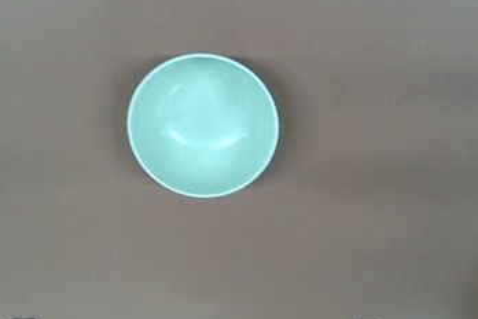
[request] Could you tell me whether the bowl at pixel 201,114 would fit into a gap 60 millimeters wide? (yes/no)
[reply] no
